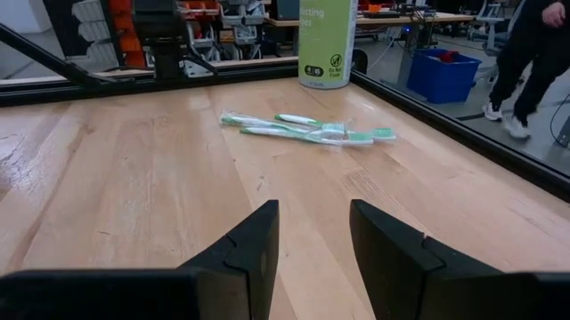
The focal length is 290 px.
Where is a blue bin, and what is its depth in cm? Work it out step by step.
Location: (443, 76)
Opposite edges: (410, 66), (472, 86)
Size in the image = √((472 − 410)² + (86 − 66)²) = 65 px
True size ≈ 57.1 cm
Depth = focal length × true size ÷ size in the image = 290 × 57.1 ÷ 65 = 254.8 cm
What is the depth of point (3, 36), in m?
0.445
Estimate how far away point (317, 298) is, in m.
0.203
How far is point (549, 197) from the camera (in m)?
0.296
